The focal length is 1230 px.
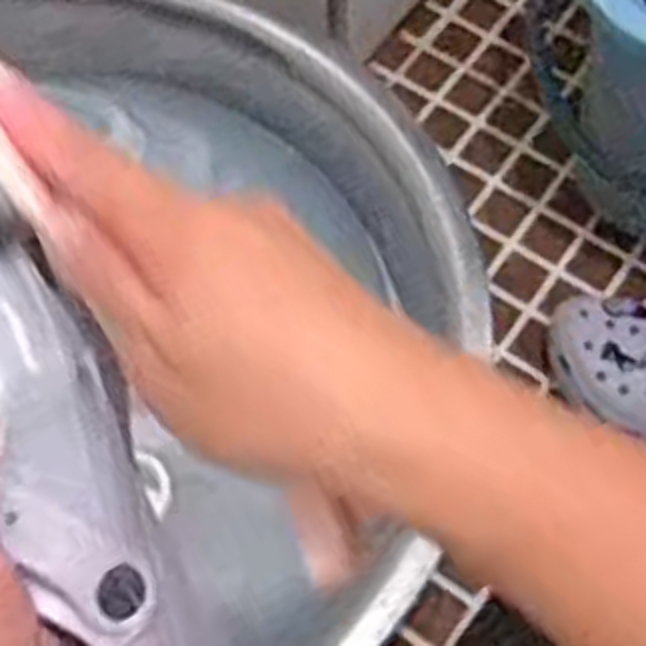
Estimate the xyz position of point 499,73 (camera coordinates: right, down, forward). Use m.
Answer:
(0.156, -0.221, 1.069)

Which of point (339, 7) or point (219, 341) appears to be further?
point (339, 7)

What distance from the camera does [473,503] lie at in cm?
32.1

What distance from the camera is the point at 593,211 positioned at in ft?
3.28

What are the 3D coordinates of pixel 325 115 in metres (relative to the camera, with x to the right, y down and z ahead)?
(0.002, -0.151, 0.888)

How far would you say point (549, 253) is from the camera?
1.01 m

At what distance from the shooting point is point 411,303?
0.87 meters

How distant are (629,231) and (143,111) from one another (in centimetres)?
40.2

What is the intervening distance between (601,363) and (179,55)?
390mm

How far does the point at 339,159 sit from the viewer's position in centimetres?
89.2

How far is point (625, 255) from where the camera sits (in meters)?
0.99

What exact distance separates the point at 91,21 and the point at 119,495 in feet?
2.10

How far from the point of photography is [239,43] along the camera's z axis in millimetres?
905

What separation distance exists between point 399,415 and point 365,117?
1.866ft

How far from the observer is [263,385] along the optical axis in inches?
12.49

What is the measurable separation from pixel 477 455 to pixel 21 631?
0.14 meters

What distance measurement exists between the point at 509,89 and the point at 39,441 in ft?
2.53

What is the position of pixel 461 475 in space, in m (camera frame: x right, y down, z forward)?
(0.036, 0.039, 0.322)

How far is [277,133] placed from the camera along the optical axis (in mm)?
916

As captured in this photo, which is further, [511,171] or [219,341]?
[511,171]
